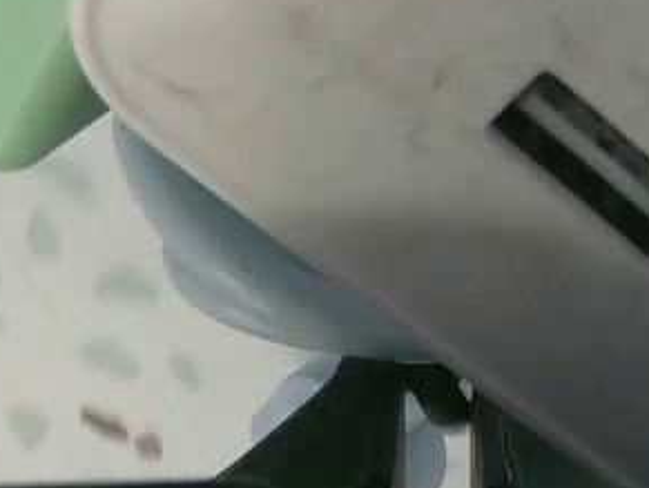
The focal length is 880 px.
For this image, determine the depth of pixel [320, 141]. Use meters. A rough figure will do. Digits only.
=> 0.07
Quick one: depth of pixel [183, 96]? Use meters. A rough figure will do. Digits only.
=> 0.07
Tell me the distance from the camera to pixel [90, 252]. Use meters. A rough figure will do. Digits only.
=> 0.20
